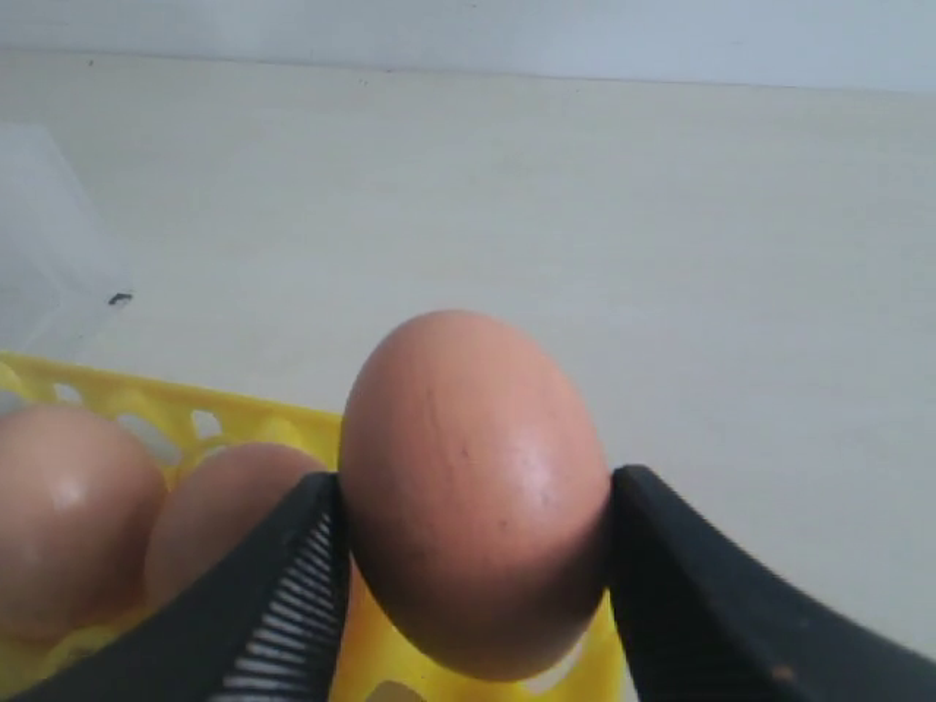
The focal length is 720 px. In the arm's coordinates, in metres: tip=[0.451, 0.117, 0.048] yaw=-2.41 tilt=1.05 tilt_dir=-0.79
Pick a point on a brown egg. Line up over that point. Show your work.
Brown egg: pixel (471, 490)
Spot straight below the gripper: (475, 524)
Gap right in the picture ≈ 0.001 m
Gap up in the picture ≈ -0.006 m, after correcting for the viewing angle (in raw pixels, the point is above the landing spot)
Picture right, in the arm's axes = (cos(yaw), sin(yaw)) = (cos(-2.41), sin(-2.41)) = (-0.744, -0.668)
Picture up, in the arm's axes = (-sin(yaw), cos(yaw)) = (0.668, -0.744)
Move = gap right * picture right + gap up * picture up = 0.001 * (-0.744, -0.668) + (-0.006) * (0.668, -0.744) = (-0.005, 0.004) m
New position = tip + move = (0.451, 0.117) + (-0.005, 0.004) = (0.446, 0.121) m
Length of the move = sqrt((-0.005)^2 + 0.004^2) = 0.006 m
Lined up to begin with (within 0.02 m)? 0.006 < 0.02, so yes
